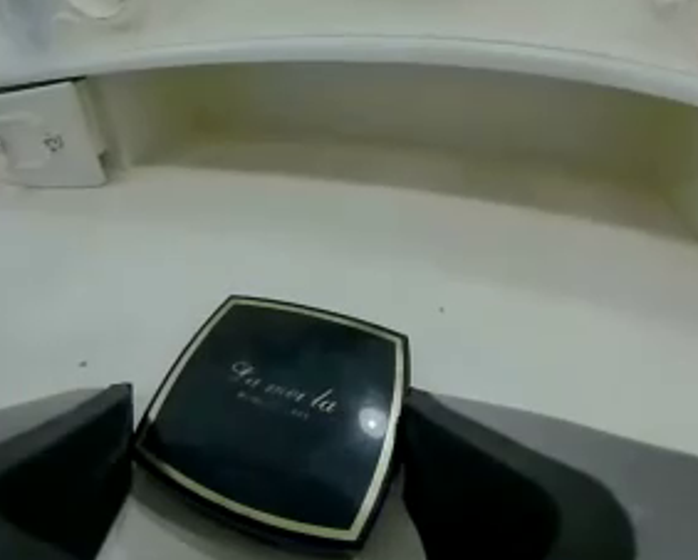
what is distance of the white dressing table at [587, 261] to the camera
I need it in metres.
0.178 m
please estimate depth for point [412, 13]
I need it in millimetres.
217 mm
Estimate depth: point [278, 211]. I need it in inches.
7.9 in
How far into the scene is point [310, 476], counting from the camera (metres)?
0.085 m
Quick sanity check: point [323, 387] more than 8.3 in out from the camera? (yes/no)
No
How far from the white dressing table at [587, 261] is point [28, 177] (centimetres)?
36.0 cm
